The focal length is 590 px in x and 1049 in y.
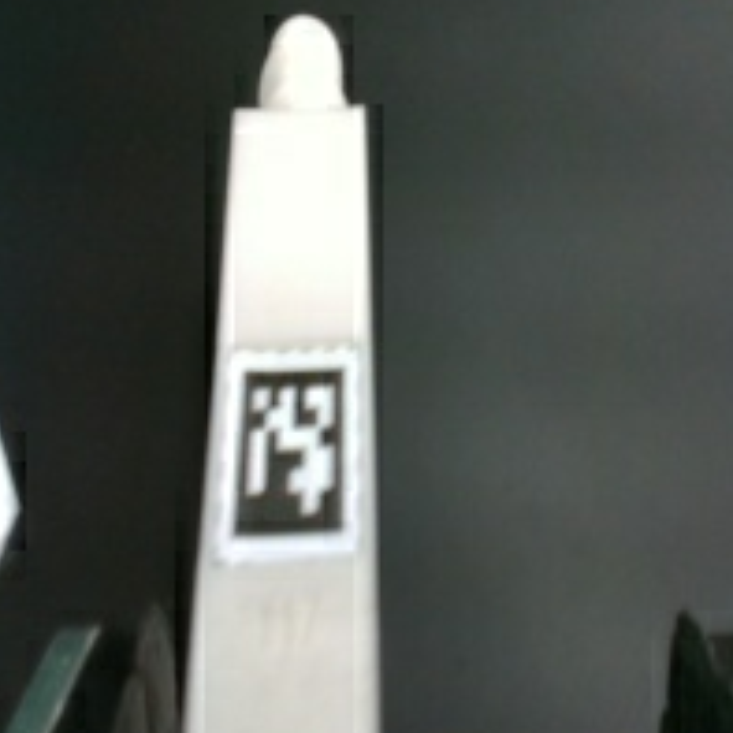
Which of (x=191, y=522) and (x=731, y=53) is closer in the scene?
(x=191, y=522)

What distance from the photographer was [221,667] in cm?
9.8

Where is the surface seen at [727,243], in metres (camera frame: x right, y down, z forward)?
(0.105, -0.020, 0.168)

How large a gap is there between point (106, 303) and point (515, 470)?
0.110m

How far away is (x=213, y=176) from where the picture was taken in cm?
17.4

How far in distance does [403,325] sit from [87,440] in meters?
0.080

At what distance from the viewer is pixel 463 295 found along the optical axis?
16.1 cm

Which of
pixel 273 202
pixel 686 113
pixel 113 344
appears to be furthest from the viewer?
pixel 686 113

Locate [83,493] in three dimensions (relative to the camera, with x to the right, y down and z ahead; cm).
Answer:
(-6.6, 1.7, 14.2)

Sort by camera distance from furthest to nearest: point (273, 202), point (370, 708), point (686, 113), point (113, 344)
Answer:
point (686, 113), point (113, 344), point (273, 202), point (370, 708)

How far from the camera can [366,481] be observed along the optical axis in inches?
4.29

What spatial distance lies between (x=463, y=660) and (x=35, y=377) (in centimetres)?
11.3

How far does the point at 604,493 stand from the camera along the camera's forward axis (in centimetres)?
14.2

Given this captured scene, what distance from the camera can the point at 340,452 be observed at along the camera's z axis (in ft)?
0.364

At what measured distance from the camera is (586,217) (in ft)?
0.560

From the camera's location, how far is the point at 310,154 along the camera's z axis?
0.135m

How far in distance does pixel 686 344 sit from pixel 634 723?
6.3 cm

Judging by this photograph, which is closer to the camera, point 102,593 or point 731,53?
point 102,593

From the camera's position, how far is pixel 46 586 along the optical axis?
134mm

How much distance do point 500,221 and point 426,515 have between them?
0.059 meters

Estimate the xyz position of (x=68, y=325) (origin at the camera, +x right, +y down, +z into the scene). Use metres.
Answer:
(-0.077, -0.006, 0.157)

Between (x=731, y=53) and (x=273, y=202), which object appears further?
(x=731, y=53)

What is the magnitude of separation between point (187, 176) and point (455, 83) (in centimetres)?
8.5
